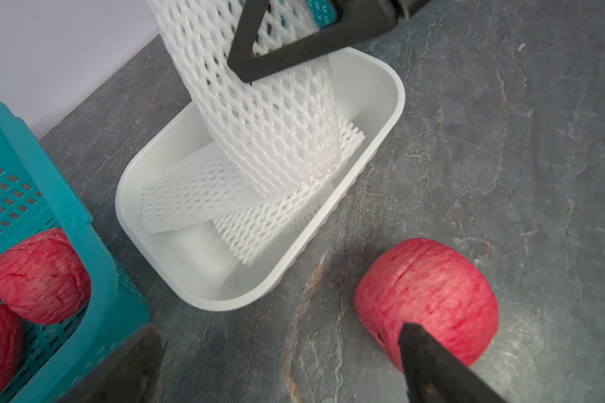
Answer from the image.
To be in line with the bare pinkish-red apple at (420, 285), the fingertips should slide 8.4 cm right.
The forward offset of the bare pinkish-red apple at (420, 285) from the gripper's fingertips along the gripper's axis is 4.7 cm.
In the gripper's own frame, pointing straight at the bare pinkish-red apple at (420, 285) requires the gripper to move down.
